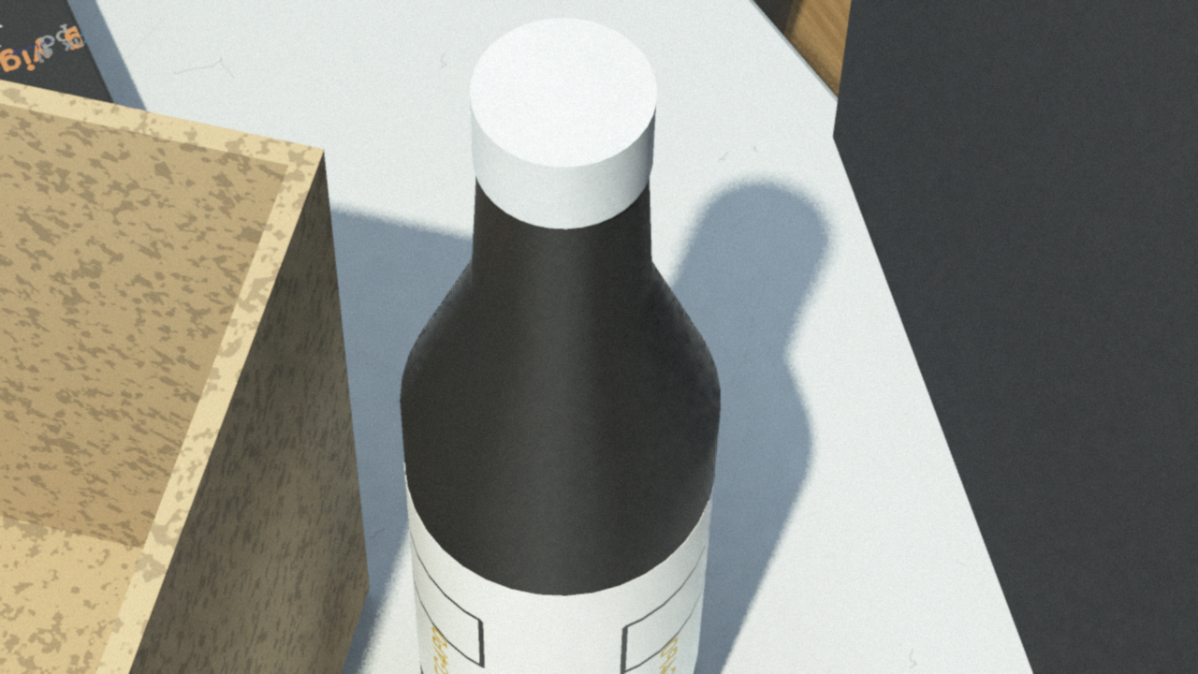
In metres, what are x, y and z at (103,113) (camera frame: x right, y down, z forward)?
(-0.091, -0.041, 0.546)

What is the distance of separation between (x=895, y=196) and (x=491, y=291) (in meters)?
0.132

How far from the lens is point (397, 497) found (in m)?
0.700

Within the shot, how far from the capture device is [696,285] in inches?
28.90

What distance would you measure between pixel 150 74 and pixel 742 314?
168 mm

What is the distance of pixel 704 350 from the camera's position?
1.805 ft

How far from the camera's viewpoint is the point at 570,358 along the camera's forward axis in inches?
20.19

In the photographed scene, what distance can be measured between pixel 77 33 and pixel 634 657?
240mm

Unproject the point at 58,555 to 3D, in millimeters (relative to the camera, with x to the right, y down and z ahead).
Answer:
(-125, 50, 685)

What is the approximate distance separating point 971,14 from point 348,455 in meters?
0.174

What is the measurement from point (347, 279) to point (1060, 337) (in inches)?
10.13

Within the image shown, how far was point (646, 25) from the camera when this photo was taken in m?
0.778

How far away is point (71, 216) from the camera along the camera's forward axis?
0.574m

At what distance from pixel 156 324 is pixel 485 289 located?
115 millimetres

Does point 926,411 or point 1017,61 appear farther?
point 926,411

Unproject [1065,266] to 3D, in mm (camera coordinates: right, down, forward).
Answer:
(80, -12, 509)

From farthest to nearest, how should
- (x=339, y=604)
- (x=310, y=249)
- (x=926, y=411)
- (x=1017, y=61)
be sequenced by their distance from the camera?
(x=926, y=411) → (x=339, y=604) → (x=310, y=249) → (x=1017, y=61)

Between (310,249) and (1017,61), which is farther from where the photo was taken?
(310,249)

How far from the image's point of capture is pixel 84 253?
584 mm

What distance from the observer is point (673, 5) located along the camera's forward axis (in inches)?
30.79

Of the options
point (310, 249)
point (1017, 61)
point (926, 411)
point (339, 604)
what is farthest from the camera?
point (926, 411)

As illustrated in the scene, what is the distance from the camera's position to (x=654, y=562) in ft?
1.832

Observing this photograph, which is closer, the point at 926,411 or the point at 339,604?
the point at 339,604
